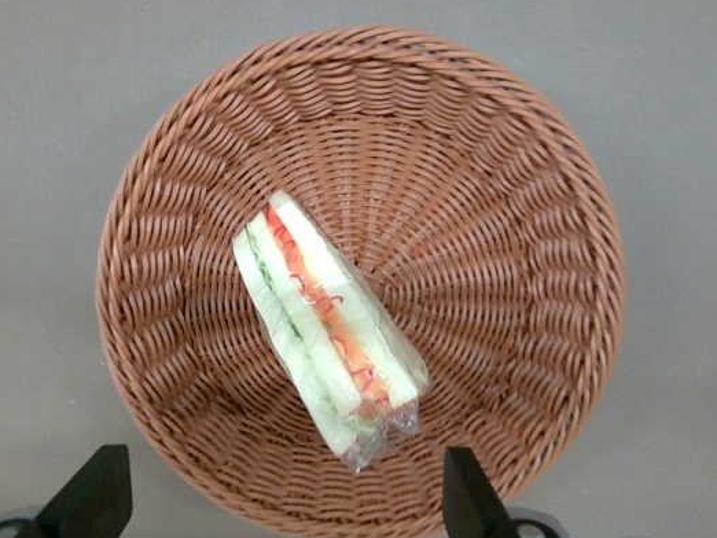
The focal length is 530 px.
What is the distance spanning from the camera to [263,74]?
10.97 inches

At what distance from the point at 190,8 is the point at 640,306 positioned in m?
0.343

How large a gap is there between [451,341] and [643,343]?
13.1cm

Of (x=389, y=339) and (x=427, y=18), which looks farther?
(x=427, y=18)

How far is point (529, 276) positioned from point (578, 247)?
43 millimetres

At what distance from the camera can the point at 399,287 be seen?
0.335 m

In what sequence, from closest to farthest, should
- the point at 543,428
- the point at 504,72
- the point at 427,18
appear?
the point at 504,72, the point at 543,428, the point at 427,18

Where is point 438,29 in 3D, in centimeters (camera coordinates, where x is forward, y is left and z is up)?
(33.1, -4.8, 14.6)

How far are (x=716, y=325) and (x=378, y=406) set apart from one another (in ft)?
0.859

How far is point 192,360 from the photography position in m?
0.338

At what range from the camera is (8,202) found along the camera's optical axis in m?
0.336

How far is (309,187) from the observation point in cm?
32.7

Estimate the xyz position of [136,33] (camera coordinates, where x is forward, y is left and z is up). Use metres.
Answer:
(0.326, 0.138, 0.146)

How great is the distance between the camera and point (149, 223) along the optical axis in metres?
0.300

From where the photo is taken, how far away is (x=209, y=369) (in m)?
0.343

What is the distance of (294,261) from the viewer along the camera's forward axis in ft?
0.905

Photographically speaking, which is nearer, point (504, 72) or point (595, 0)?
point (504, 72)

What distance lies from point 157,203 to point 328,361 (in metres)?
0.141

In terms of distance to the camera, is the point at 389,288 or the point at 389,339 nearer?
the point at 389,339

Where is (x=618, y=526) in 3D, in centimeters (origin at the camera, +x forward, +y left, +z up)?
(37.5, -18.2, -18.1)

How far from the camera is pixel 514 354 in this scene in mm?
340

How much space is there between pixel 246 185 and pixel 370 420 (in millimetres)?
169

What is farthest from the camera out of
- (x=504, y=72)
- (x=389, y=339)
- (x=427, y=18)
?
(x=427, y=18)
